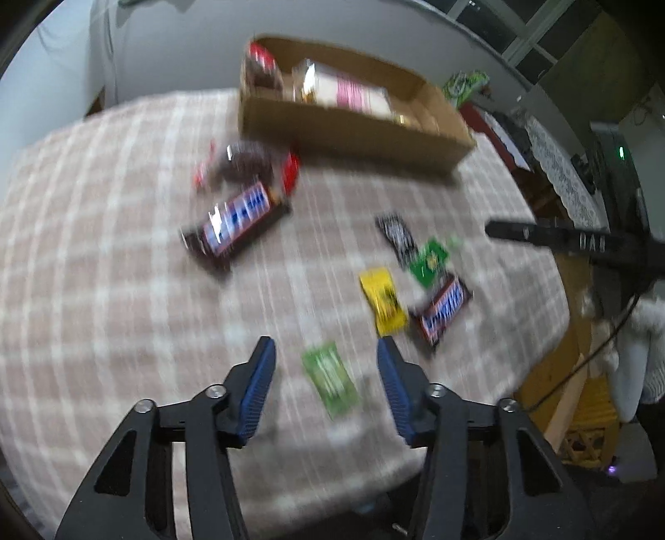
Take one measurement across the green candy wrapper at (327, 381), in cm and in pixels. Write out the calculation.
Actual span: about 2.2 cm
Endpoints: (315, 387), (347, 372)
Span in the image = sqrt((347 - 315)^2 + (387 - 372)^2) = 35 px
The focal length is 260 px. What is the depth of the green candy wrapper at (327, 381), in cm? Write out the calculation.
Distance = focal length * actual span / span in the image = 260 * 2.2 / 35 = 16.3 cm
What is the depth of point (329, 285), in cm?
18.1
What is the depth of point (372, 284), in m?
0.19
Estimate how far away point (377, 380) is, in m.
0.17
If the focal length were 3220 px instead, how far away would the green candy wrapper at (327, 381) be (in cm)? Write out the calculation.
Distance = focal length * actual span / span in the image = 3220 * 2.2 / 35 = 202.4 cm
